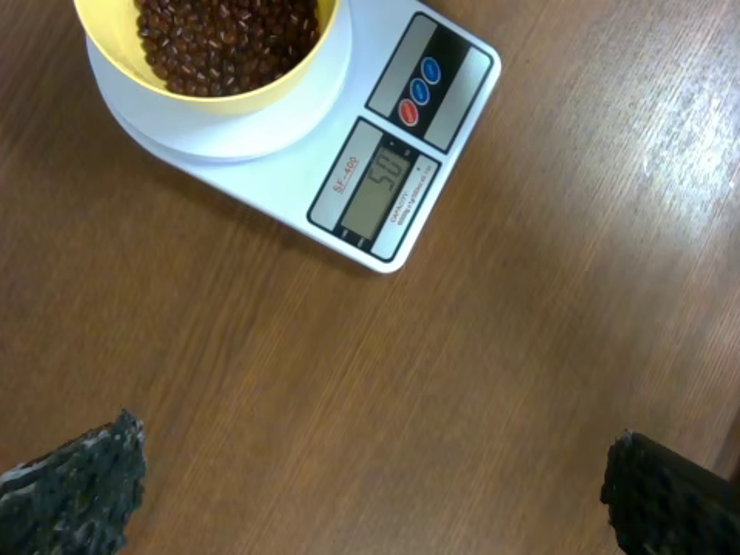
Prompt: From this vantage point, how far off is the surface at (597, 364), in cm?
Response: It's roughly 30.9 cm from the lens.

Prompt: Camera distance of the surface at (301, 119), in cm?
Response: Roughly 27.4 cm from the viewpoint.

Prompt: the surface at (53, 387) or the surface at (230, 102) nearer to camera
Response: Closer: the surface at (230, 102)

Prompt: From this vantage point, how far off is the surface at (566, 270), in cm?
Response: It's 31.2 cm away.

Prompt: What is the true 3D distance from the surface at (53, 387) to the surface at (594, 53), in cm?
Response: Best guess: 39.3 cm.

